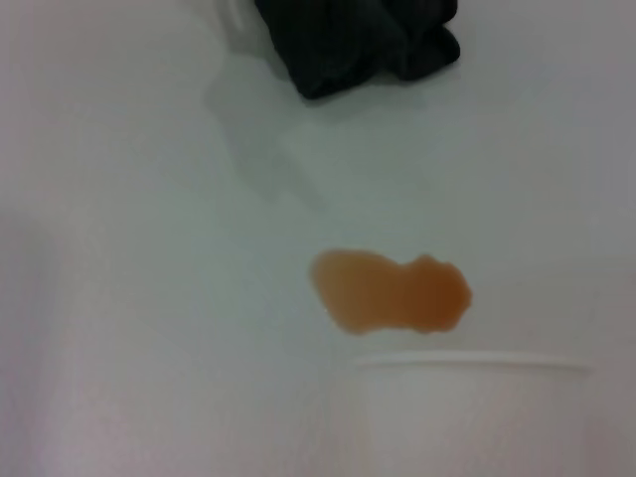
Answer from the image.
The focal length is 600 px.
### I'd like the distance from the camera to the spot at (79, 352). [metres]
The spot at (79, 352) sits about 0.219 metres away.

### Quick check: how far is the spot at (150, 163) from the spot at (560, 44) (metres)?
It's about 0.209 metres.

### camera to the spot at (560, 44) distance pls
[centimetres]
Depth: 30.4 centimetres.

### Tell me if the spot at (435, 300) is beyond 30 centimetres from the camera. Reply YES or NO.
NO.

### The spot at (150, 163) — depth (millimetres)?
Maybe 252 millimetres.

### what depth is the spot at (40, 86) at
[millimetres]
Estimated at 261 millimetres.

